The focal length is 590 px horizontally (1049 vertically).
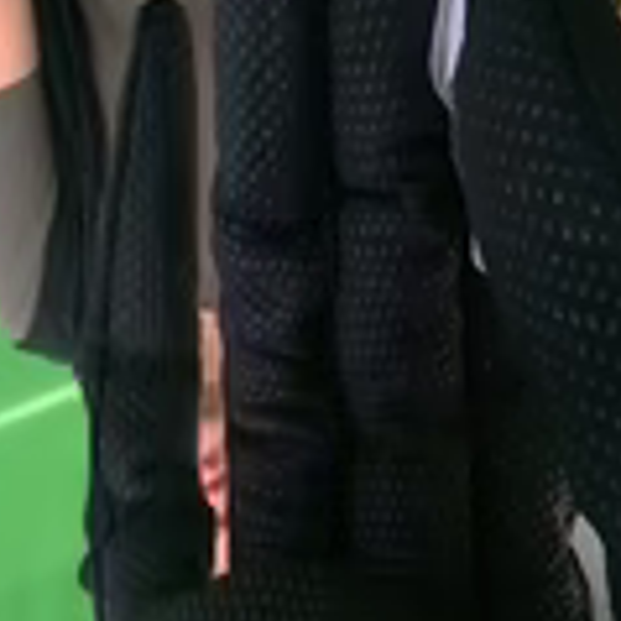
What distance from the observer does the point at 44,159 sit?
67.2cm

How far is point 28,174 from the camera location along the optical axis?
0.665 meters

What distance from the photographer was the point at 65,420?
1295mm

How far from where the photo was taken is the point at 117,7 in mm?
681

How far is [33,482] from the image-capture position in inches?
50.68

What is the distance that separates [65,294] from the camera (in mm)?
709

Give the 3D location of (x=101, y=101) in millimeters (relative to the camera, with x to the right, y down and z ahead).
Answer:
(-245, -138, 696)

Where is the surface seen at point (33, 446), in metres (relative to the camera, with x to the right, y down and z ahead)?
(-0.590, 0.163, 1.276)

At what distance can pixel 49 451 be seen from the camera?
1292 mm

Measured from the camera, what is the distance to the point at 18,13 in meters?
0.628

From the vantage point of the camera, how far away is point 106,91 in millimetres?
696
